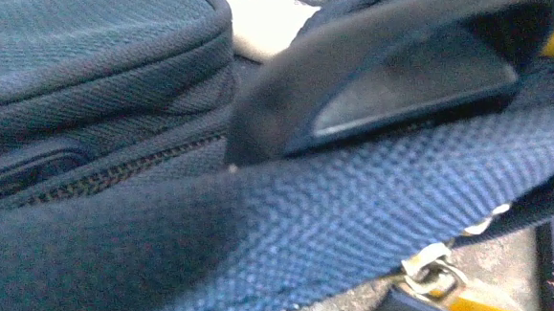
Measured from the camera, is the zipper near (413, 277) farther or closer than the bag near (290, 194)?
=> farther
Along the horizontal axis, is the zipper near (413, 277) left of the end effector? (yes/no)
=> no
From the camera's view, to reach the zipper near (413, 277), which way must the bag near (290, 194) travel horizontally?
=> right
